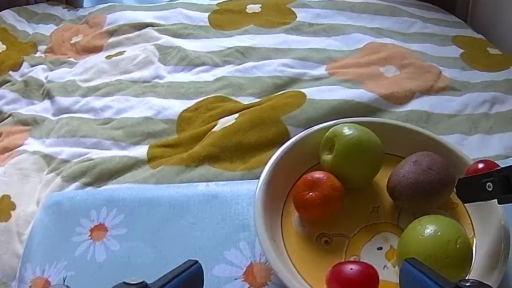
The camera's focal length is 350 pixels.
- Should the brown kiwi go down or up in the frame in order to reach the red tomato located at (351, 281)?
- Down
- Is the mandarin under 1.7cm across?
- No
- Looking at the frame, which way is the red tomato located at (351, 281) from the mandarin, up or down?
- Down
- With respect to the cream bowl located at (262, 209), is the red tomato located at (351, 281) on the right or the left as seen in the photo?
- Right
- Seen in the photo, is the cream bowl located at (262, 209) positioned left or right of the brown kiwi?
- Left
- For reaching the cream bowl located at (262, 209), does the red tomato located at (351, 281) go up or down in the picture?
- Up
